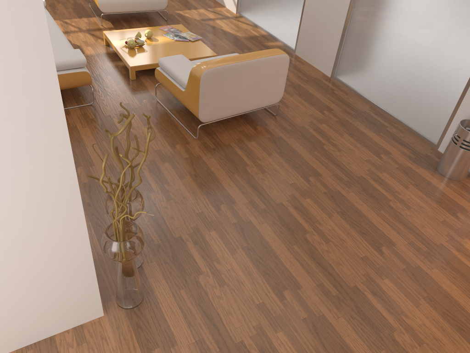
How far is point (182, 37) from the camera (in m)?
4.858
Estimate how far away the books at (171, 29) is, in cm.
501.7
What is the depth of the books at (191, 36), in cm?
489.1
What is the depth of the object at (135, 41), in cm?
452.5
